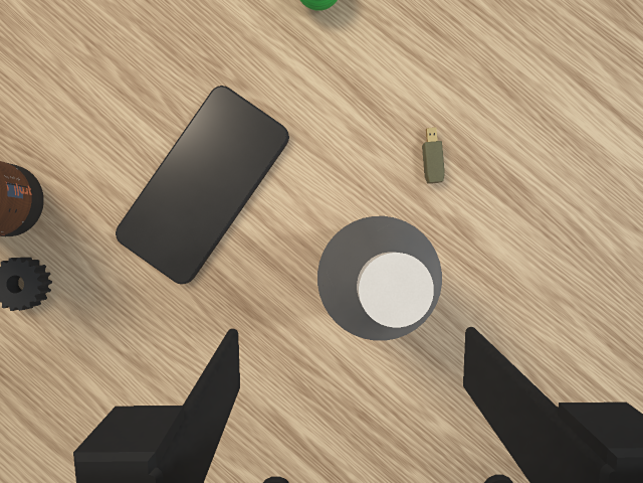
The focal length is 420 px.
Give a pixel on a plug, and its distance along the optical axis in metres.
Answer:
(433,157), 0.347 metres

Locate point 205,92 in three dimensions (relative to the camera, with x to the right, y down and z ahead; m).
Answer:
(-0.100, -0.129, 0.364)

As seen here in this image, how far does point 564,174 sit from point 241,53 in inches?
11.58

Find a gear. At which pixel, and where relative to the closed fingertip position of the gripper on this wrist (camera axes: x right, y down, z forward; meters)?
(31, 283), offset (-0.253, -0.003, 0.215)

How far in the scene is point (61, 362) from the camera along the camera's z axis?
0.36 metres

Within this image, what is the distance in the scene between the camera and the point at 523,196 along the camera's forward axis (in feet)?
1.17

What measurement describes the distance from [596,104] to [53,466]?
22.01 inches

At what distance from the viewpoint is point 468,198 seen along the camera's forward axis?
14.09 inches

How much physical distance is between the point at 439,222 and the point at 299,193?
0.12m

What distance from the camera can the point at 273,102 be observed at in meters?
0.36

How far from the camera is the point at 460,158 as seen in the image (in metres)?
0.36

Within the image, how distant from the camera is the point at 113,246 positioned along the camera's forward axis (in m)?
0.36

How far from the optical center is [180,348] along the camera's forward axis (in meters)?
0.36

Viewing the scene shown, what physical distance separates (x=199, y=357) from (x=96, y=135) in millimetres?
212

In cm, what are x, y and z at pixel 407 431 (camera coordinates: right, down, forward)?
(7.3, 16.1, 35.8)

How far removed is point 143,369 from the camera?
0.36m

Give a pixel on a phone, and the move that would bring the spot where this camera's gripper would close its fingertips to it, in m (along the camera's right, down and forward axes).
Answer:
[202, 184], offset (-0.110, -0.086, 0.217)

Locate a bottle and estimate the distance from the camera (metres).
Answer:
(382, 281), 0.169 metres
